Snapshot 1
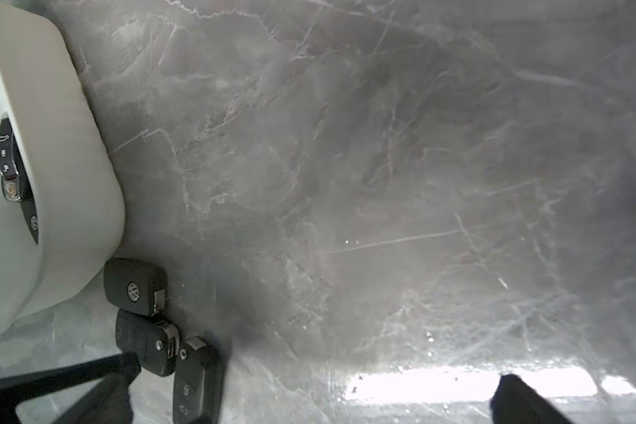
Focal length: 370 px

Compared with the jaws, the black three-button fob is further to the left in the image.
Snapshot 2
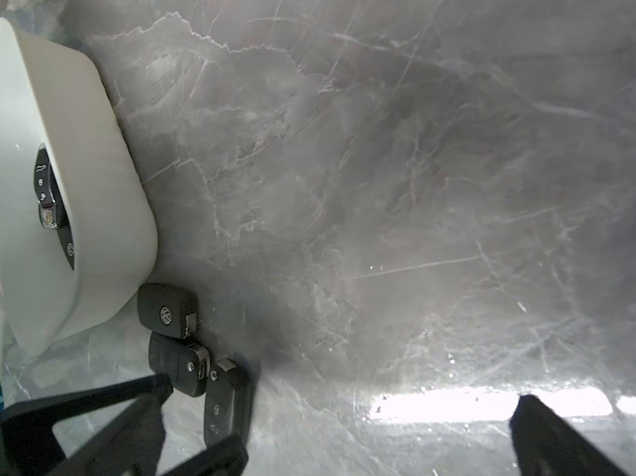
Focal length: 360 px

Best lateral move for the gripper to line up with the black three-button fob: left.
